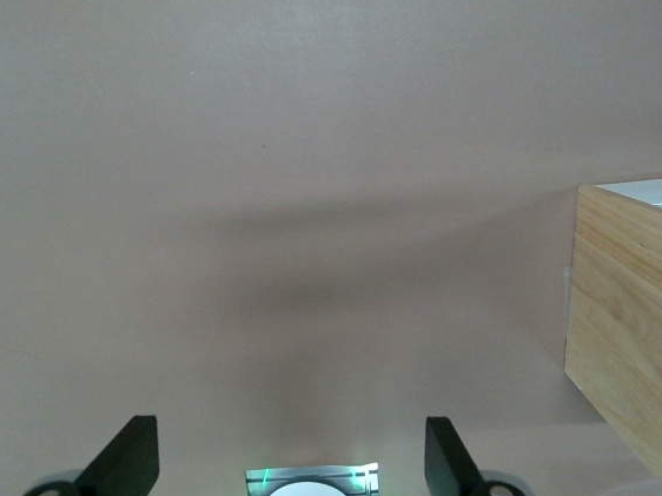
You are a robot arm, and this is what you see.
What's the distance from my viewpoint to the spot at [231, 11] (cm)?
47.6

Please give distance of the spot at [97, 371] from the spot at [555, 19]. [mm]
705

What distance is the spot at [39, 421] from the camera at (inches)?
25.4

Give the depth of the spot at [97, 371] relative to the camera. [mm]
617

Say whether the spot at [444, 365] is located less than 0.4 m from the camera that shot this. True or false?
False.

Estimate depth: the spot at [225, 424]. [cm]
64.7

